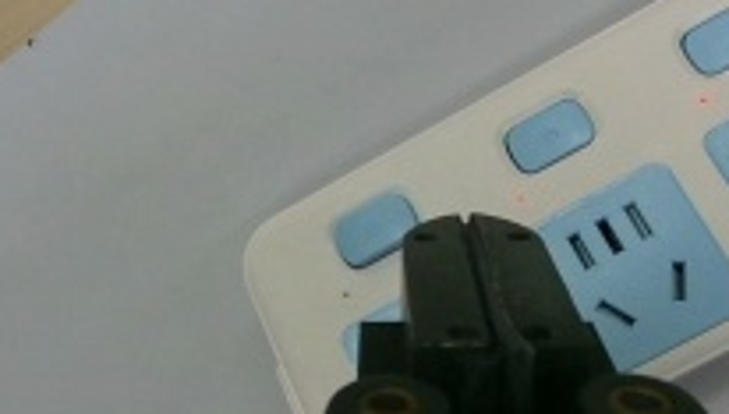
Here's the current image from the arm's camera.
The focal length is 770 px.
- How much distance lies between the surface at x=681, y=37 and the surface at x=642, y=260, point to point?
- 49 mm
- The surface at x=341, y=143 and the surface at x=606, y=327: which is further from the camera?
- the surface at x=341, y=143
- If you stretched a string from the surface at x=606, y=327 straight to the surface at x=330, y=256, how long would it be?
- 60 mm
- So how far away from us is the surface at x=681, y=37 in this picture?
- 159 mm
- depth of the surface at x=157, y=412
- 203 mm
